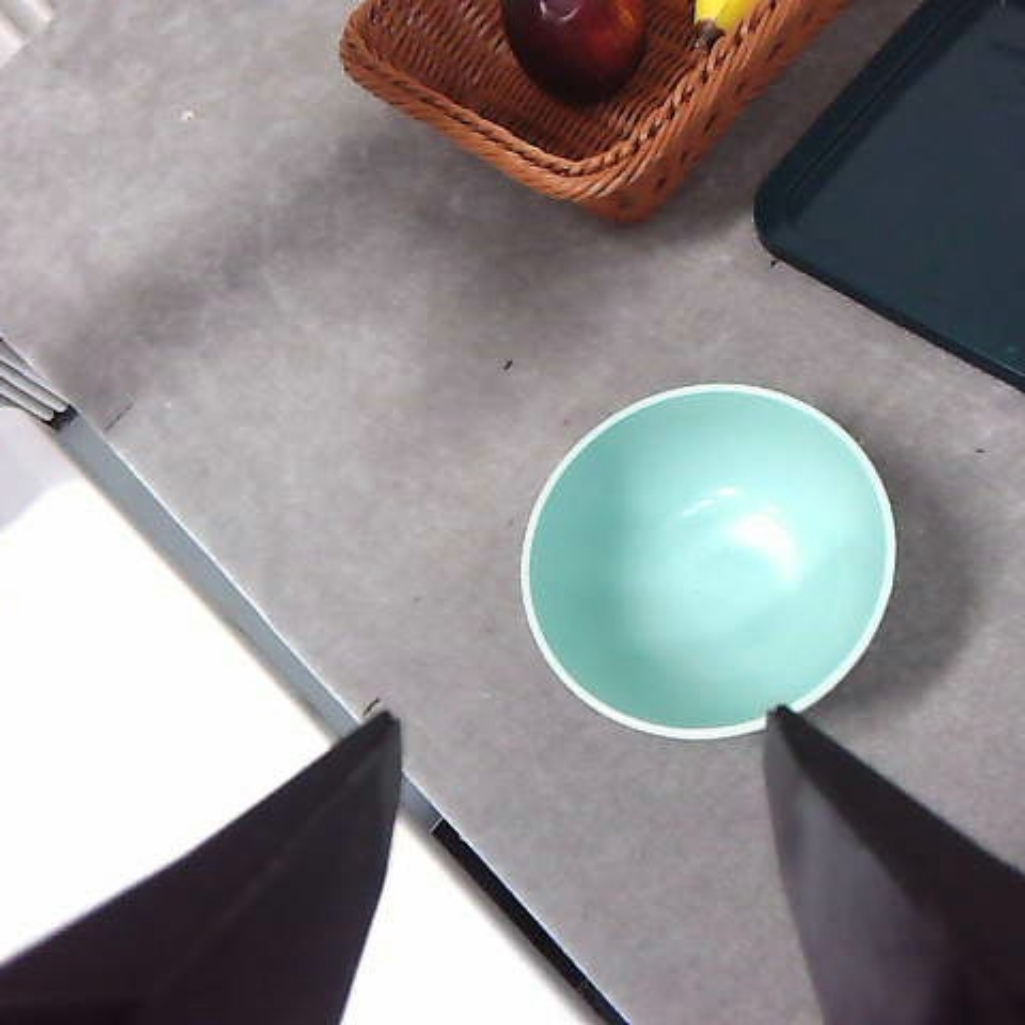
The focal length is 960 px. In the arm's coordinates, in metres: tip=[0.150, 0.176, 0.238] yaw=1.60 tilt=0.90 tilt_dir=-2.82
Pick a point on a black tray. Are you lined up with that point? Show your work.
Black tray: at (1021, 182)
Going straight down, the gripper lands at: (818, 906)
Error right in the picture ~ 0.109 m
Error up in the picture ~ 0.261 m
Picture right, in the arm's axes = (cos(yaw), sin(yaw)) = (cos(1.60), sin(1.60)) = (-0.029, 1.000)
Picture up, in the arm's axes = (-sin(yaw), cos(yaw)) = (-1.000, -0.029)
Move = error right * picture right + error up * picture up = 0.109 * (-0.029, 1.000) + 0.261 * (-1.000, -0.029) = (-0.264, 0.101) m
Target = tip + move = (0.150, 0.176) + (-0.264, 0.101) = (-0.114, 0.277) m
Length of the move = sqrt((-0.264)**2 + 0.101**2) = 0.283 m
Lined up (within 0.02 m)? 0.283 >= 0.02, so no
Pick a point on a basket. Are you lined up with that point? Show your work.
Basket: at (438, 58)
Going straight down, the gripper lands at: (818, 906)
Error right in the picture ~ -0.138 m
Error up in the picture ~ 0.392 m
Picture right, in the arm's axes = (cos(yaw), sin(yaw)) = (cos(1.60), sin(1.60)) = (-0.029, 1.000)
Picture up, in the arm's axes = (-sin(yaw), cos(yaw)) = (-1.000, -0.029)
Move = error right * picture right + error up * picture up = -0.138 * (-0.029, 1.000) + 0.392 * (-1.000, -0.029) = (-0.388, -0.149) m
Target = tip + move = (0.150, 0.176) + (-0.388, -0.149) = (-0.238, 0.027) m
Length of the move = sqrt((-0.388)**2 + (-0.149)**2) = 0.416 m
Lined up (within 0.02 m)? 0.416 >= 0.02, so no
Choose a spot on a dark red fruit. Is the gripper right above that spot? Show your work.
Dark red fruit: at (579, 48)
Going straight down, the gripper lands at: (818, 906)
Error right in the picture ~ -0.057 m
Error up in the picture ~ 0.347 m
Picture right, in the arm's axes = (cos(yaw), sin(yaw)) = (cos(1.60), sin(1.60)) = (-0.029, 1.000)
Picture up, in the arm's axes = (-sin(yaw), cos(yaw)) = (-1.000, -0.029)
Move = error right * picture right + error up * picture up = -0.057 * (-0.029, 1.000) + 0.347 * (-1.000, -0.029) = (-0.345, -0.067) m
Target = tip + move = (0.150, 0.176) + (-0.345, -0.067) = (-0.195, 0.109) m
Length of the move = sqrt((-0.345)**2 + (-0.067)**2) = 0.351 m
Lined up (within 0.02 m)? 0.351 >= 0.02, so no
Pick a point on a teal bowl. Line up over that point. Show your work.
Teal bowl: at (707, 556)
Going straight down, the gripper lands at: (818, 906)
Error right in the picture ~ -0.025 m
Error up in the picture ~ 0.122 m
Picture right, in the arm's axes = (cos(yaw), sin(yaw)) = (cos(1.60), sin(1.60)) = (-0.029, 1.000)
Picture up, in the arm's axes = (-sin(yaw), cos(yaw)) = (-1.000, -0.029)
Move = error right * picture right + error up * picture up = -0.025 * (-0.029, 1.000) + 0.122 * (-1.000, -0.029) = (-0.121, -0.029) m
Target = tip + move = (0.150, 0.176) + (-0.121, -0.029) = (0.029, 0.147) m
Length of the move = sqrt((-0.121)**2 + (-0.029)**2) = 0.124 m
Lined up before moving (within 0.02 m)? 0.124 >= 0.02, so no
